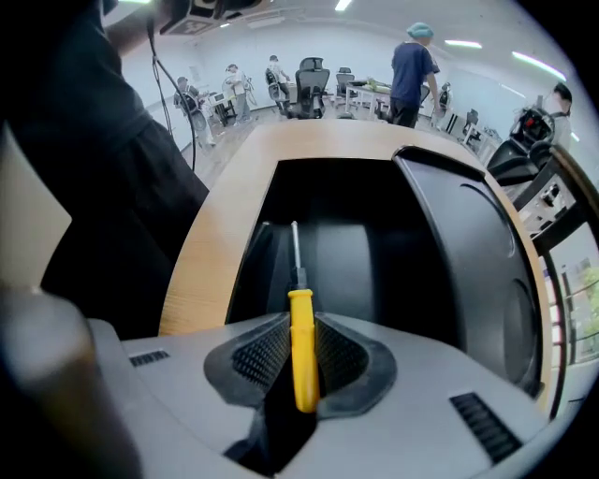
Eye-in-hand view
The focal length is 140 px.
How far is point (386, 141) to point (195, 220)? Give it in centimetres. 43.3
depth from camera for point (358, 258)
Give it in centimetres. 13.8
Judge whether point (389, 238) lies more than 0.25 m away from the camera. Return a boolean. false
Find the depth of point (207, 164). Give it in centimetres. 168.1
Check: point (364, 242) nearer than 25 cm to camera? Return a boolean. true
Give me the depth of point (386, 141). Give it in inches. 10.6
